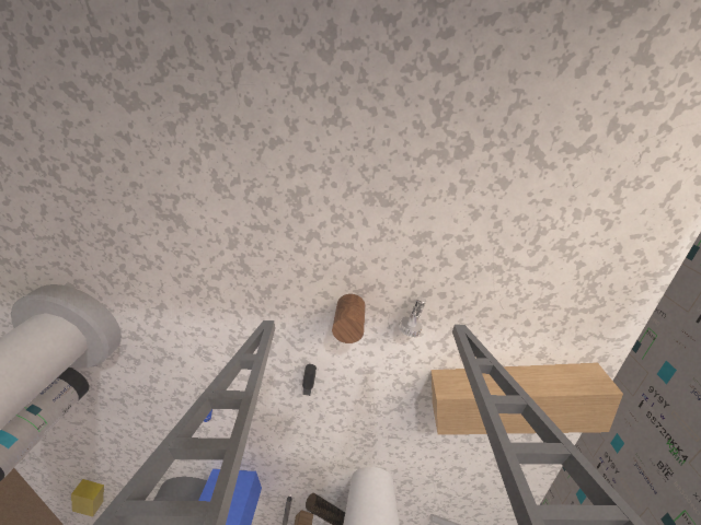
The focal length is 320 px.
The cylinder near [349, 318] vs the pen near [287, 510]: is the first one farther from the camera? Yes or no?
No
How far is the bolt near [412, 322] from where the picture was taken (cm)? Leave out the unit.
26.6
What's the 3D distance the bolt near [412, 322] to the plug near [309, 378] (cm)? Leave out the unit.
12.0
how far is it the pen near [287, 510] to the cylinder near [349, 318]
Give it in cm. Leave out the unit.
38.2
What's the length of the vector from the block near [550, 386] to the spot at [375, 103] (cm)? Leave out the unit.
27.3
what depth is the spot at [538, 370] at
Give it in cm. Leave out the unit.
29.1
